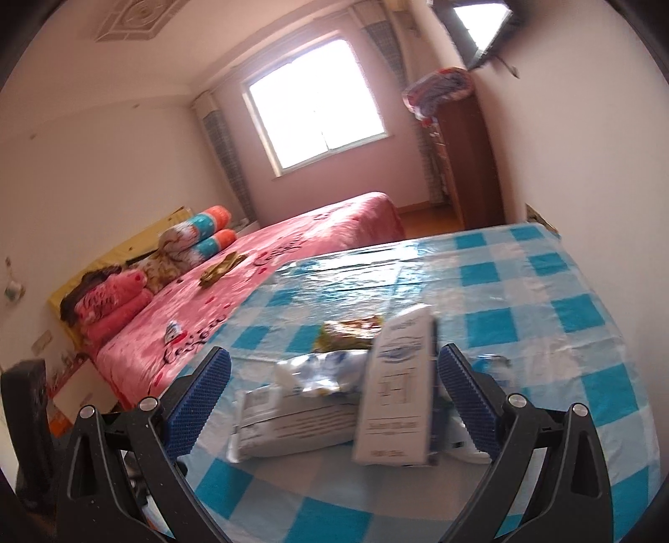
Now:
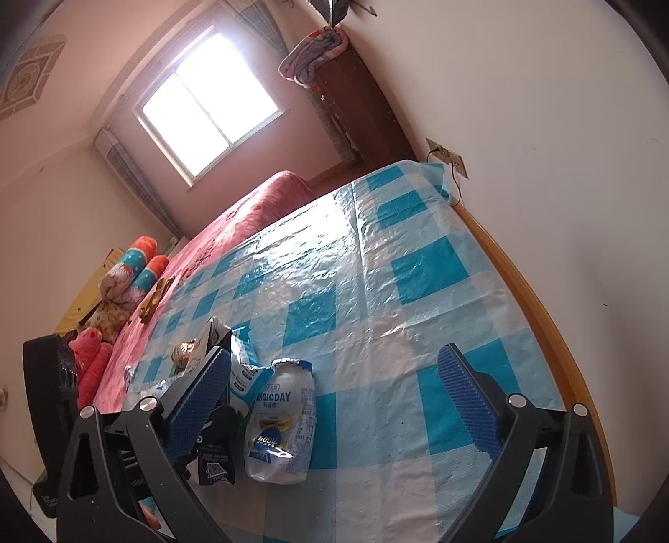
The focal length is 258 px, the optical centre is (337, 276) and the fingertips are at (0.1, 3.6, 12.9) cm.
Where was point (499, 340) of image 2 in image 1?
[623, 363]
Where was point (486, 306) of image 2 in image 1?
[615, 343]
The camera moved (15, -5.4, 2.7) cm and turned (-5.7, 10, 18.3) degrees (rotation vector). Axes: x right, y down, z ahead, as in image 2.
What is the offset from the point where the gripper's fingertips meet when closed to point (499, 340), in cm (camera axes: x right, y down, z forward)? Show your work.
In image 1: (623, 363)
Lens distortion: too large to triangulate
Estimated depth ≈ 12.8 cm
Right of the camera ≈ 9.7 cm
Down from the camera ≈ 3.8 cm
From the fingertips = (right, down, depth) - fingertips = (9.7, 3.8, 12.8) - (0.1, 3.6, 12.9) = (9.6, 0.2, -0.1) cm
Is that point where the fingertips would close? no
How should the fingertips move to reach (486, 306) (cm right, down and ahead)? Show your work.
In image 1: (615, 343)
Lens distortion: too large to triangulate
Estimated depth ≈ 14.8 cm
Right of the camera ≈ 9.8 cm
Down from the camera ≈ 2.0 cm
From the fingertips = (right, down, depth) - fingertips = (9.8, 2.0, 14.8) - (0.1, 3.6, 12.9) = (9.7, -1.6, 1.9) cm
Is that point where the fingertips would close? no
